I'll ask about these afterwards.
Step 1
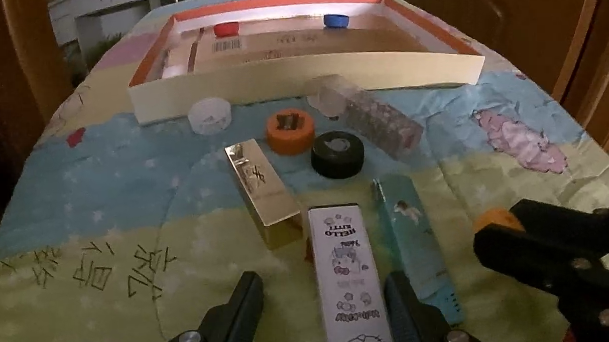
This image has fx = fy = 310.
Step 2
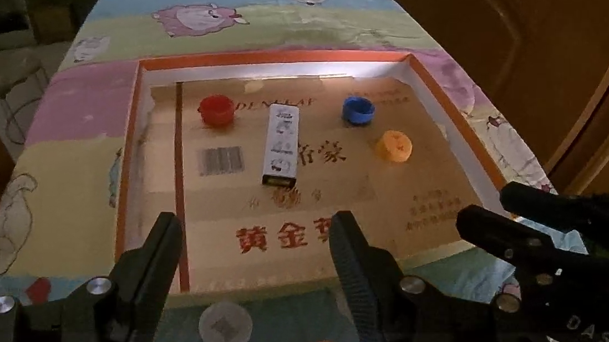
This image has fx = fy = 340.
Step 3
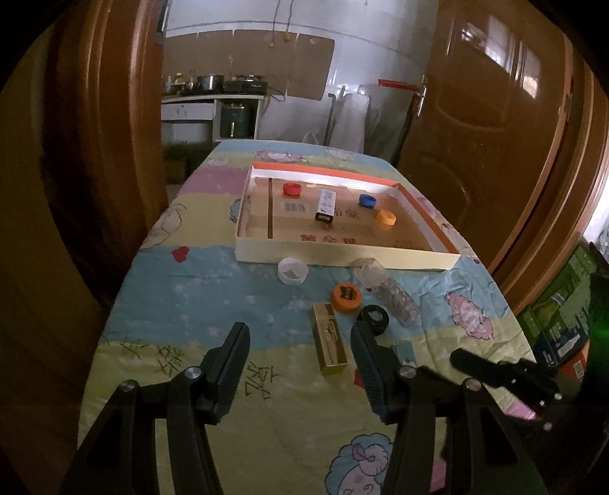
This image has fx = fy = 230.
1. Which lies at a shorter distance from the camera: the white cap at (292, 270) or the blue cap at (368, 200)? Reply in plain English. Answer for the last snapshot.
The white cap, it seems.
